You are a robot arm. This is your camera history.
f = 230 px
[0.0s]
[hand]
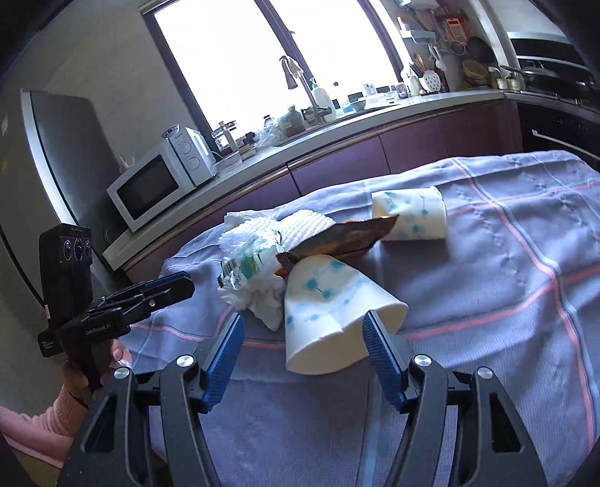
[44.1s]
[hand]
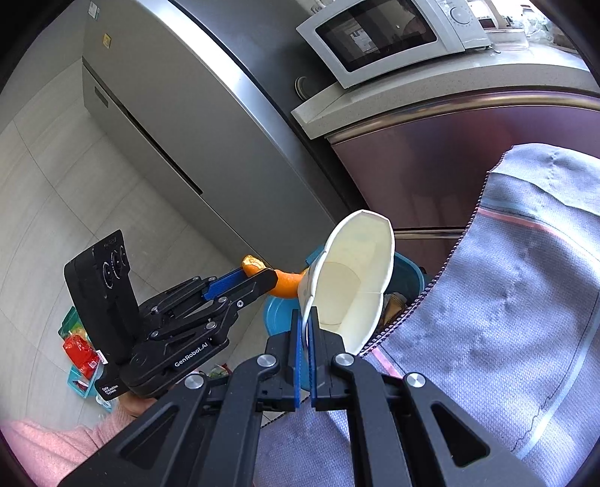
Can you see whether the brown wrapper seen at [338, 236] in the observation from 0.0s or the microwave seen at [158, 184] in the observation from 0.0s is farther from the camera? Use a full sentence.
For the brown wrapper seen at [338, 236] in the observation from 0.0s versus the microwave seen at [158, 184] in the observation from 0.0s, the deeper object is the microwave.
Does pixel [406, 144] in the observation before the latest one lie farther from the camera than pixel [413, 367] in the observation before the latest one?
yes
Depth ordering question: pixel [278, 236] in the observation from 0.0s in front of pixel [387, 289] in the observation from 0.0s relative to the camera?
no
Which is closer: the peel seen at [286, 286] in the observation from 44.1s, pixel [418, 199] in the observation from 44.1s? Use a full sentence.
For the peel seen at [286, 286] in the observation from 44.1s versus pixel [418, 199] in the observation from 44.1s, closer to the camera is the peel seen at [286, 286] in the observation from 44.1s.
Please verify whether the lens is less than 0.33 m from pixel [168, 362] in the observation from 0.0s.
yes
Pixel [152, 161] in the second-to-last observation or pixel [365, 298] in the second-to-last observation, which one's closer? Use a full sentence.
Of pixel [152, 161] in the second-to-last observation and pixel [365, 298] in the second-to-last observation, the one nearer the lens is pixel [365, 298] in the second-to-last observation.
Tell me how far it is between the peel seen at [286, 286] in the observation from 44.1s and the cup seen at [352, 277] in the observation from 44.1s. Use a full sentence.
The segment joining the peel seen at [286, 286] in the observation from 44.1s and the cup seen at [352, 277] in the observation from 44.1s has a length of 0.071 m.
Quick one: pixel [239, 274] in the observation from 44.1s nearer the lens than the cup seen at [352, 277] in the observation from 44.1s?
no
